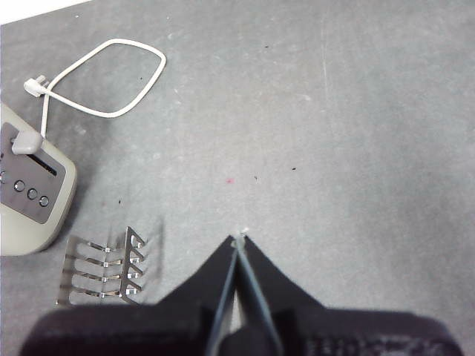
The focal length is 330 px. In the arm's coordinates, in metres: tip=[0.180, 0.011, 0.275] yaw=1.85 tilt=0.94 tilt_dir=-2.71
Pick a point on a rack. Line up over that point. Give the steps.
Rack: at (105, 271)
Spot straight below the gripper: (289, 331)
Offset right in the picture ≈ -0.228 m
Offset up in the picture ≈ 0.072 m
Picture right, in the arm's axes = (cos(yaw), sin(yaw)) = (cos(1.85), sin(1.85)) = (-0.276, 0.961)
Picture up, in the arm's axes = (-sin(yaw), cos(yaw)) = (-0.961, -0.276)
Move = offset right * picture right + offset up * picture up = -0.228 * (-0.276, 0.961) + 0.072 * (-0.961, -0.276) = (-0.006, -0.239) m
Goal = tip + move = (0.180, 0.011) + (-0.006, -0.239) = (0.174, -0.228) m
Length of the move = sqrt((-0.006)^2 + (-0.239)^2) = 0.239 m
Lined up already (within 0.02 m)? 0.239 >= 0.02, so no
